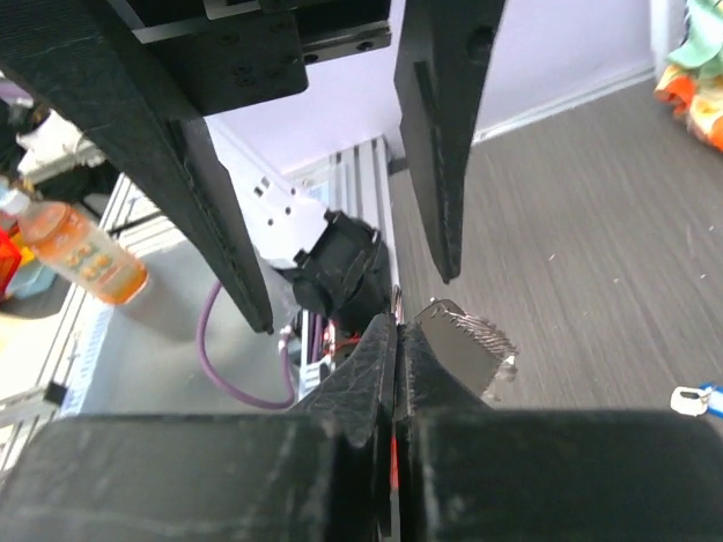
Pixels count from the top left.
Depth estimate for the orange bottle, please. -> 66 cm
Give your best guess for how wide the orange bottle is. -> 8 cm
